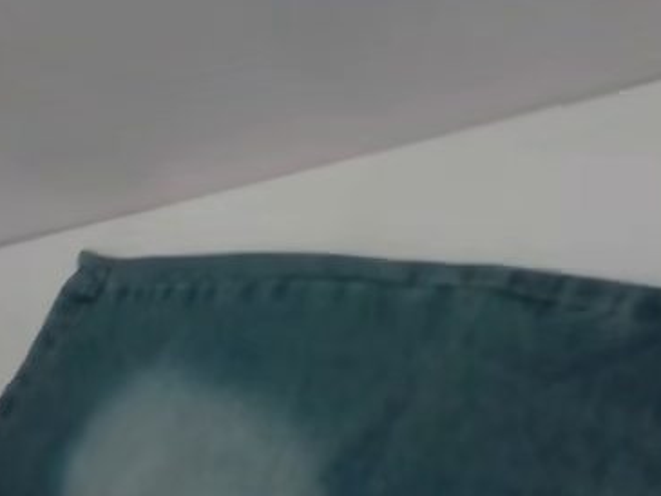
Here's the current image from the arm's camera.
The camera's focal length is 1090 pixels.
**Which is more close to camera, the surface at (250, 158) or the surface at (433, 435)?**
surface at (433, 435)

**Work out which of the surface at (172, 435) and the shorts near (417, 476) is closer to the camera.**
shorts near (417, 476)

**Does the white table near (598, 167) appear closer to the camera than the surface at (113, 410) in this picture?**
yes

**Where along the depth axis is the surface at (495, 440), counting from the camera? I need it in inches.**
14.7

**Compute the depth of the surface at (578, 448) in camera coordinates. I need it in inches.**
13.8

**Quick one: depth of the surface at (384, 120)? I need it in inches.**
19.3

